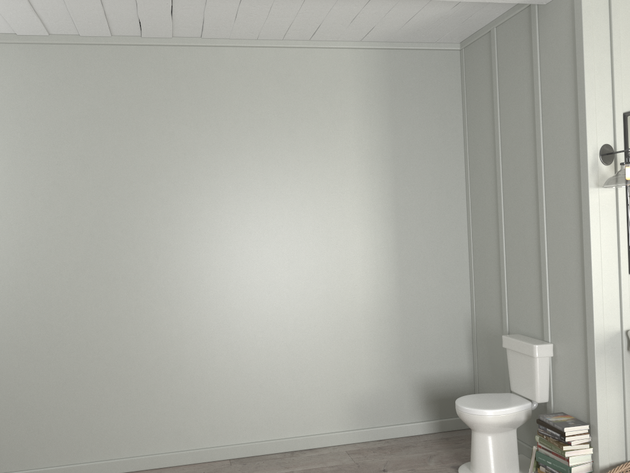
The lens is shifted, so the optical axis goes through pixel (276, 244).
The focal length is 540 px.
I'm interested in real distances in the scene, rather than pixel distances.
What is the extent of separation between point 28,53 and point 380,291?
2755mm

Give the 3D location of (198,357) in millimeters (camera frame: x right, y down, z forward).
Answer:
(-518, 740, 3583)

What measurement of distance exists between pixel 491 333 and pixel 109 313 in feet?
8.38

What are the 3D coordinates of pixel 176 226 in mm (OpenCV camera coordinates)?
(-652, -118, 3546)

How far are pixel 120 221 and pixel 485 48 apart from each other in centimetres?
265

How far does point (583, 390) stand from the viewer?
2902 millimetres

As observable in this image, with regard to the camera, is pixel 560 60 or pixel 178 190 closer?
pixel 560 60

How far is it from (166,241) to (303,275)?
0.94 m

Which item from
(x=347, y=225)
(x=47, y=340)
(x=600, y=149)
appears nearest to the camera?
(x=600, y=149)

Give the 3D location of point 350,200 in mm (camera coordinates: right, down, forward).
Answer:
(509, -308, 3767)

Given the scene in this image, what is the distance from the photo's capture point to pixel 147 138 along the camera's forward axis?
3505 millimetres

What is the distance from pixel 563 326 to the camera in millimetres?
3023

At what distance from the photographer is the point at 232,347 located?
11.9ft

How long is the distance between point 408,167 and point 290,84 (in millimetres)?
1009

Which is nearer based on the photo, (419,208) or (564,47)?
(564,47)

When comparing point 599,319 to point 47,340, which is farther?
point 47,340

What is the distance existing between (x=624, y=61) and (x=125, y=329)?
127 inches

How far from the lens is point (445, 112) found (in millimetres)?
3893

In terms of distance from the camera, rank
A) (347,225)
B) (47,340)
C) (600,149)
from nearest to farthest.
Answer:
(600,149) → (47,340) → (347,225)

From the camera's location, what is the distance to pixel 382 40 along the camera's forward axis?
3.76m

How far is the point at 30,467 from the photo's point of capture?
134 inches

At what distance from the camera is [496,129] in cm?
353

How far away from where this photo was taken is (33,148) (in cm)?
337
